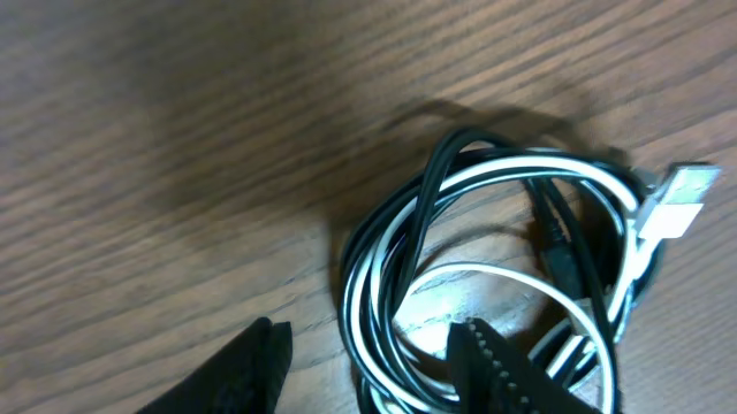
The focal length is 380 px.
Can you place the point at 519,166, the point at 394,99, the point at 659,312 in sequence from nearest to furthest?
the point at 519,166 → the point at 394,99 → the point at 659,312

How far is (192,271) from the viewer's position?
14.1 centimetres

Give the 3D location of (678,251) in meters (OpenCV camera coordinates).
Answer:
(0.131, 0.019, 0.157)

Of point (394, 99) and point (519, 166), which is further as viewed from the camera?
point (394, 99)

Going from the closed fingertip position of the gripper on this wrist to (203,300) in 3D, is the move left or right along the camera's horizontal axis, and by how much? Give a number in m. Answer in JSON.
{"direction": "left", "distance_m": 0.063}

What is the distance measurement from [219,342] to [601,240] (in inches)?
6.08

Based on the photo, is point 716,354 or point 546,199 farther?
point 716,354

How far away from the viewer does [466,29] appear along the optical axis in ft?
0.452

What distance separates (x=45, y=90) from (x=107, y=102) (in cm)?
2.0

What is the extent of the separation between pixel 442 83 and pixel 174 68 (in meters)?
0.097

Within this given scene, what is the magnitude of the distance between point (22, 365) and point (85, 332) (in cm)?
2.6

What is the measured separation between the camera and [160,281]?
0.459ft

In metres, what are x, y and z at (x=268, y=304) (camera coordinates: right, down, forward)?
(-0.040, 0.038, 0.145)

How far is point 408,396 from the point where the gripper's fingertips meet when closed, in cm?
5.3

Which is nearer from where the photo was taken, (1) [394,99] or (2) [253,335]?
(2) [253,335]

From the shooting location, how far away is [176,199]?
0.137 meters

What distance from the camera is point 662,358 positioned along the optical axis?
6.43 inches

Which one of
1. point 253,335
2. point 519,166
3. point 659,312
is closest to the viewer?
point 253,335

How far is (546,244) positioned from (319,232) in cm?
8.7

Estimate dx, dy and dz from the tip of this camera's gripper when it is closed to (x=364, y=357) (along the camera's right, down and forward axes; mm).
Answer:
(-1, 18, 34)

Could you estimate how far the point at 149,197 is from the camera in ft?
0.445

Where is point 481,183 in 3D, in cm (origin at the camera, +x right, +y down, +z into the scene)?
(3.6, -0.8, 12.1)

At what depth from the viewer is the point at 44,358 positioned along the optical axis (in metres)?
0.140

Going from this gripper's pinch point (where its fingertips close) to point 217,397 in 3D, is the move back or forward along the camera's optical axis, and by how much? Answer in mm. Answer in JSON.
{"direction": "back", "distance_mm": 34}

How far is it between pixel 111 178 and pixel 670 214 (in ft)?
0.612

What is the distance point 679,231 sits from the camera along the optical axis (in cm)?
11.6

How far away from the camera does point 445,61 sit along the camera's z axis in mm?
139
